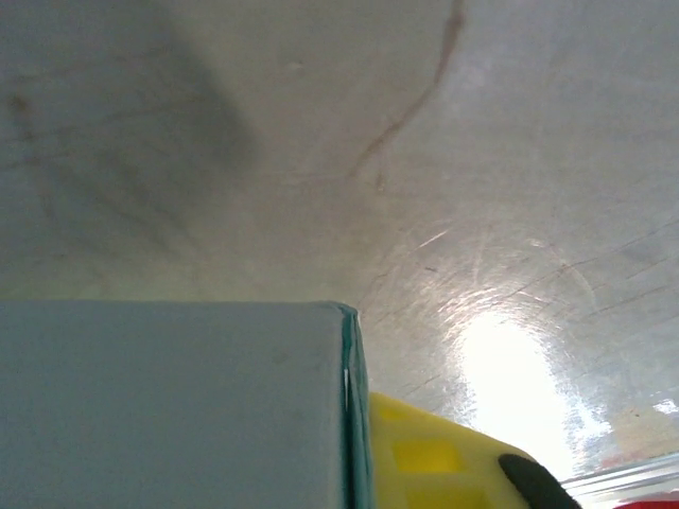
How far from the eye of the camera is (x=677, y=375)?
0.132 metres

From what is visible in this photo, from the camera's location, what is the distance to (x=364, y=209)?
0.227 ft

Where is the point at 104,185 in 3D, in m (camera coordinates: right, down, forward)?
(-0.035, -0.011, 0.063)

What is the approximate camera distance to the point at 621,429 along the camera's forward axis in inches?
6.93

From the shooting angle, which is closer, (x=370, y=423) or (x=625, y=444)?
(x=370, y=423)

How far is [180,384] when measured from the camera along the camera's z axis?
0.065m

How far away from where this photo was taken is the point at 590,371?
0.415 ft

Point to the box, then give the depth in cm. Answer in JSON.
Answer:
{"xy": [170, 408], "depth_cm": 6.1}

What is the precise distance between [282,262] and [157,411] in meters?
0.033

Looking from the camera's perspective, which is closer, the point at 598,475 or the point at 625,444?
the point at 625,444

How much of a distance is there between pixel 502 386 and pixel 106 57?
13.2cm

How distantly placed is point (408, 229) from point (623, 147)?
0.034 m

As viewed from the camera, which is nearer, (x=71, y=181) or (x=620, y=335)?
(x=71, y=181)

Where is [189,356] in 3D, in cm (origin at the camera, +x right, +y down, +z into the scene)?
(-2.5, 1.7, 7.0)

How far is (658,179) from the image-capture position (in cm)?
6.7

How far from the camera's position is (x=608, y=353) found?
0.383 ft

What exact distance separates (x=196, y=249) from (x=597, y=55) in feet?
0.218

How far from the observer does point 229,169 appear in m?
0.062
